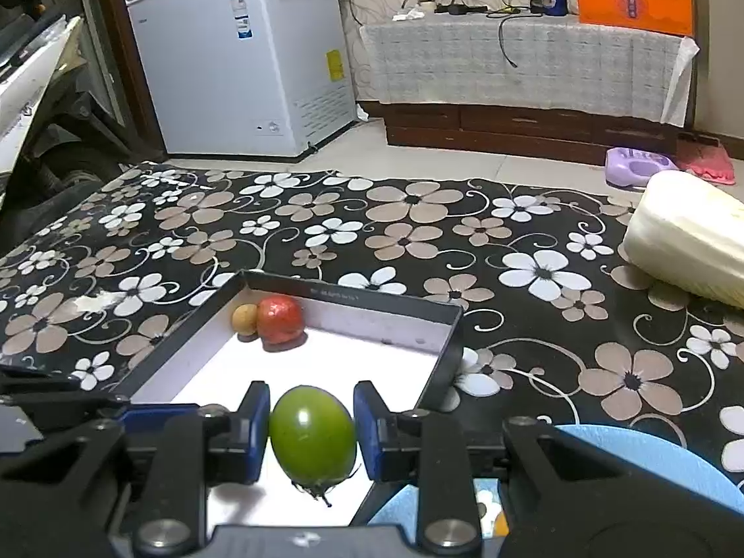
Comparing how far the green fruit and the white freezer are from the camera, the farther is the white freezer.
The green fruit is roughly 0.02 m across.
The straight-line distance between the white freezer at (x=243, y=56) and the green fruit at (x=309, y=425) is 1.89 m.
